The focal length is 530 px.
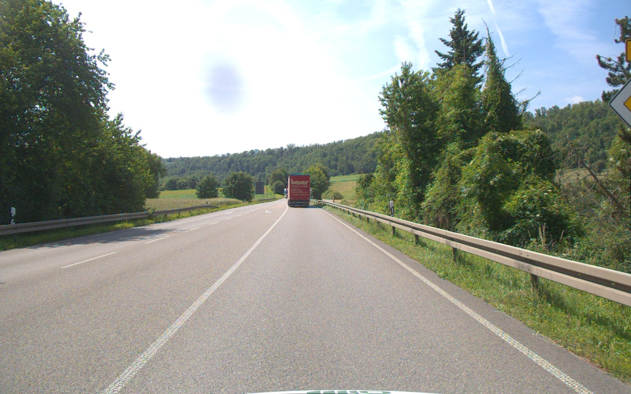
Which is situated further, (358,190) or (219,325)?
(358,190)

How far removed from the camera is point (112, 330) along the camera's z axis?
603 cm

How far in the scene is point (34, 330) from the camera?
6.05 m

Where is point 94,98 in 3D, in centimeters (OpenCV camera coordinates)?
(-1112, -450, 2613)

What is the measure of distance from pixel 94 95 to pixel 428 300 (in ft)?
74.2

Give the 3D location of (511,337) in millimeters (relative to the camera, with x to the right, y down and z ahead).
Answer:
(2083, 1502, 5804)

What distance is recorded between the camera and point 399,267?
451 inches

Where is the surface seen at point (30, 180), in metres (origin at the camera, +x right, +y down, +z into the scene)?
(-13.13, -0.59, 24.05)

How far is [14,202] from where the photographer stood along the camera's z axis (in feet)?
73.2

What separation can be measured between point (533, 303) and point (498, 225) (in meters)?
15.2

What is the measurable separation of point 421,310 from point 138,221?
1096 inches

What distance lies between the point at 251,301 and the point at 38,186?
64.7 ft

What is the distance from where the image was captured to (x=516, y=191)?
22814 mm

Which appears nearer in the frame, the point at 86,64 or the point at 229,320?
the point at 229,320

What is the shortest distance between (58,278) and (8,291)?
48.5 inches

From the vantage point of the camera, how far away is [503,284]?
8.19 meters

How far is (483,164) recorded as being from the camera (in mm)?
21600

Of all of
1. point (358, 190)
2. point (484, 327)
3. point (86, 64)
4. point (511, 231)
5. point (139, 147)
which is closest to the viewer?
point (484, 327)

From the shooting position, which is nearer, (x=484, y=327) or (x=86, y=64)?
(x=484, y=327)

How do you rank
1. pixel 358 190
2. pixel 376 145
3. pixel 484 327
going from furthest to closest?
1. pixel 358 190
2. pixel 376 145
3. pixel 484 327

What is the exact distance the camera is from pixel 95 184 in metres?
32.3

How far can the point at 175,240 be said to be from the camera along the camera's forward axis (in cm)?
1837

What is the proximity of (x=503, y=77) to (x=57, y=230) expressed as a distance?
23.2 metres
